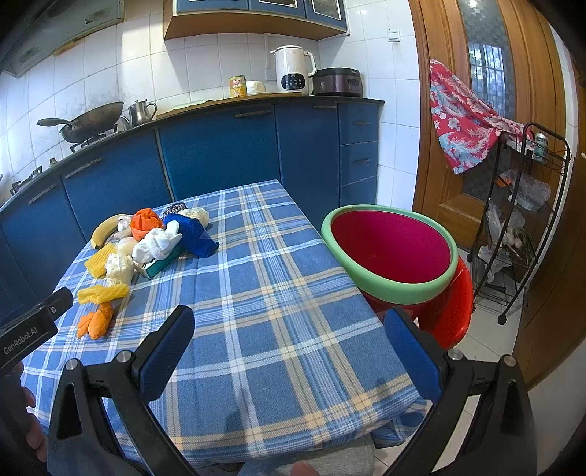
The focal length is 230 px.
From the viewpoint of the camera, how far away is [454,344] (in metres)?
0.247

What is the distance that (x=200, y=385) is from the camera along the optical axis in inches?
6.12

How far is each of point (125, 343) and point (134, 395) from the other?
8.44 inches

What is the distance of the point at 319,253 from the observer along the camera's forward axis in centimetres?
30.1

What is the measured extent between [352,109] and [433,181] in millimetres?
623

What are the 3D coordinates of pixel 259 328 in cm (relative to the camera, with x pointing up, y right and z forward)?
(-8.4, -3.1, 20.8)

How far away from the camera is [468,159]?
0.737 metres

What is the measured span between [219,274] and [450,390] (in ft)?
0.912

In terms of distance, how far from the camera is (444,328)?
0.295 metres

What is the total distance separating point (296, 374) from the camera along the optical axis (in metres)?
0.165

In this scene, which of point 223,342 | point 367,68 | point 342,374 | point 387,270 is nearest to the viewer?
point 342,374

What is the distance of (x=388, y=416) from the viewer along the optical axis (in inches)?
4.86

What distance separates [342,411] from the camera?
0.433 feet

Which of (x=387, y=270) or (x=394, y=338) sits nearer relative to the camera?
(x=394, y=338)

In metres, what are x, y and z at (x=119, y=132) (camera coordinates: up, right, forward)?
(0.354, -0.555, 0.501)

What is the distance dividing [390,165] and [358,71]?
0.656 metres

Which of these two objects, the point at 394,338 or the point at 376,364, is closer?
the point at 394,338

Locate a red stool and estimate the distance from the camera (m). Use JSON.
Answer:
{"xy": [451, 311], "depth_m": 0.300}
